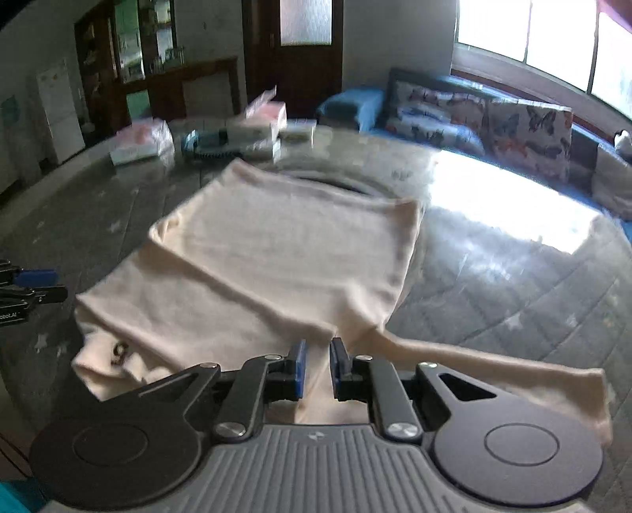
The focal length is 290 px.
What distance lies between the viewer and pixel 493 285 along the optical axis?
0.869 feet

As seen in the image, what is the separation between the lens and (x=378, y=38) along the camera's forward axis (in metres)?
1.529

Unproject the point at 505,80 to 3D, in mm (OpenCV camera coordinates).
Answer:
(1574, -1644, 1669)

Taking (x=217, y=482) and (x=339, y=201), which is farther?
(x=339, y=201)

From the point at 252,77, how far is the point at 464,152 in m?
1.935

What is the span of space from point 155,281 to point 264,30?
2777mm

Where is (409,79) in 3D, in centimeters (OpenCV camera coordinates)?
(61.5, -132.1, 157.3)

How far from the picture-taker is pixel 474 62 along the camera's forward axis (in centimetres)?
170.4

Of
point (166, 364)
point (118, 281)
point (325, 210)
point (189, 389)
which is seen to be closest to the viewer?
point (189, 389)

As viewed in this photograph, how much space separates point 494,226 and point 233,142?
0.457 metres

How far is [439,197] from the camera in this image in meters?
0.387

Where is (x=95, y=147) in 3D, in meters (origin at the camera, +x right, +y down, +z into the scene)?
(-3.024, -1.767, 2.885)

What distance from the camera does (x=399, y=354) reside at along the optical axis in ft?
0.678

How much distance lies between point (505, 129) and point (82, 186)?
205.0 centimetres

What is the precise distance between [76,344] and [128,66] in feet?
14.931

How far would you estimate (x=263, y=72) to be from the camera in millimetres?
2151

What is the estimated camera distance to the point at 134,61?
2632mm

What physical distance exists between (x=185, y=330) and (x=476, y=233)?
1.119 feet

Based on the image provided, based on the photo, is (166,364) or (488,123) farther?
(488,123)

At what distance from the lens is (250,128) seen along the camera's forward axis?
0.471m

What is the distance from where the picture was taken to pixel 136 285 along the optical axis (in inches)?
9.91

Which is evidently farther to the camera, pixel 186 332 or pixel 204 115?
pixel 204 115

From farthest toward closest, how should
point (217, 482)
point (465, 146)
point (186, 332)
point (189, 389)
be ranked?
point (465, 146), point (186, 332), point (189, 389), point (217, 482)
